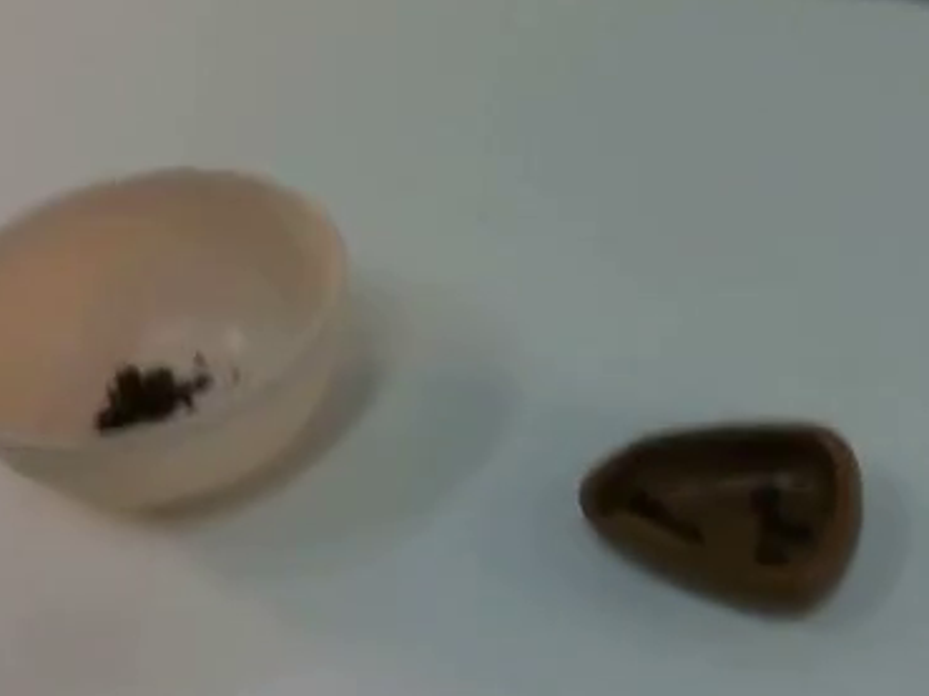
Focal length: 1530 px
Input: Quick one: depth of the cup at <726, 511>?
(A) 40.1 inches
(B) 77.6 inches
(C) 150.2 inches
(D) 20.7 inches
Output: (D) 20.7 inches
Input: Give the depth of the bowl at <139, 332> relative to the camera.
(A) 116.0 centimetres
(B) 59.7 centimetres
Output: (B) 59.7 centimetres
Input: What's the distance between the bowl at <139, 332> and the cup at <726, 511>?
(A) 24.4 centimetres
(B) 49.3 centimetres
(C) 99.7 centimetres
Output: (A) 24.4 centimetres
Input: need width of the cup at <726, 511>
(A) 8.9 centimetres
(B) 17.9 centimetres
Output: (A) 8.9 centimetres
